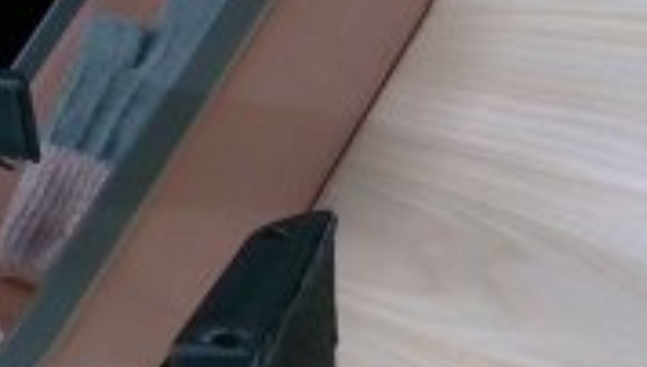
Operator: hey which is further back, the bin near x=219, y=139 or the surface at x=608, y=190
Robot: the bin near x=219, y=139
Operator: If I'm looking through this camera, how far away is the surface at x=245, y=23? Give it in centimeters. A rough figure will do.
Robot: 31 cm
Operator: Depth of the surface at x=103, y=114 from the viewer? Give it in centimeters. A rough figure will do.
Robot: 35 cm
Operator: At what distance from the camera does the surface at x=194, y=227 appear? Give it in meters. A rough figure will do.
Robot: 0.32 m
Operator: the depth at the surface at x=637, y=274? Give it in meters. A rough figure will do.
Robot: 0.23 m
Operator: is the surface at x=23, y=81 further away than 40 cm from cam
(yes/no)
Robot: no
